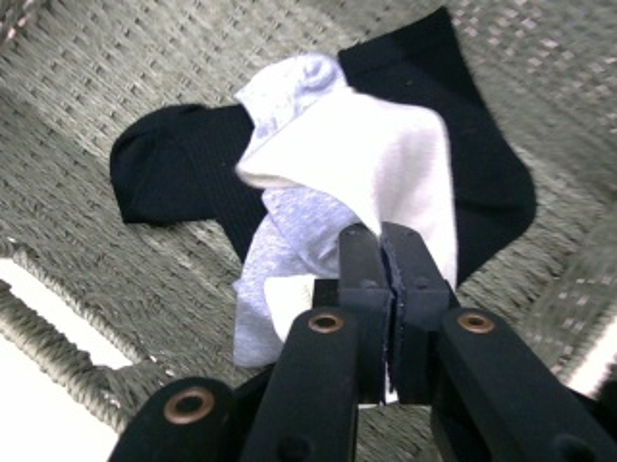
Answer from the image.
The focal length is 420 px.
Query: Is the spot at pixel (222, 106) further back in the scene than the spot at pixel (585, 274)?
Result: Yes.
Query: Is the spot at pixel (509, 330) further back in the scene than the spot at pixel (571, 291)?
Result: No.
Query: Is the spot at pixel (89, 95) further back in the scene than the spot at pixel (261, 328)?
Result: Yes.
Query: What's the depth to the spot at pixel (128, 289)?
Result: Depth: 10.2 inches.
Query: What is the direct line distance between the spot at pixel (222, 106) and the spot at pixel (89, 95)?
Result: I get 3.7 inches.
